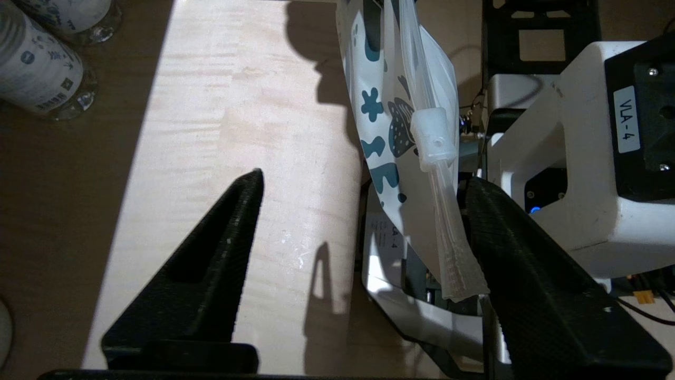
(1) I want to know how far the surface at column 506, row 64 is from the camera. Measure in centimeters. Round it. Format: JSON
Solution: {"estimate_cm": 46}
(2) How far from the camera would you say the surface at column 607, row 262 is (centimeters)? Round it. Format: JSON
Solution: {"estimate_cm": 25}
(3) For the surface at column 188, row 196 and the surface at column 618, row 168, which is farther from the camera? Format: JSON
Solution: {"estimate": "surface at column 188, row 196"}
